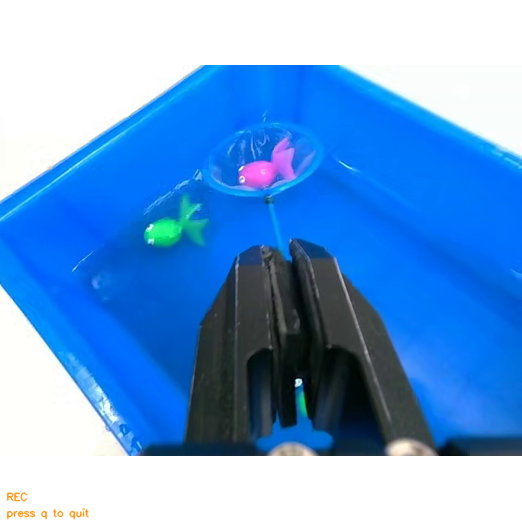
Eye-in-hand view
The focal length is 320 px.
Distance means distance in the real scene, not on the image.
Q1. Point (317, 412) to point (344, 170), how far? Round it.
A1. Just about 0.17 m.

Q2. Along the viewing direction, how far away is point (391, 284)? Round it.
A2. Around 0.18 m.

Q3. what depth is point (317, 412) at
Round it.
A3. Estimated at 0.07 m.

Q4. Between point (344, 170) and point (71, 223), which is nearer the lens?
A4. I'd say point (71, 223).

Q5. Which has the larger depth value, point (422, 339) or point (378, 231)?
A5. Point (378, 231), it's more distant.

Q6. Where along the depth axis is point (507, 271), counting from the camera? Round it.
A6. Its depth is about 0.17 m.

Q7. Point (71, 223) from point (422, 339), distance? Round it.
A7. The distance is about 0.20 m.

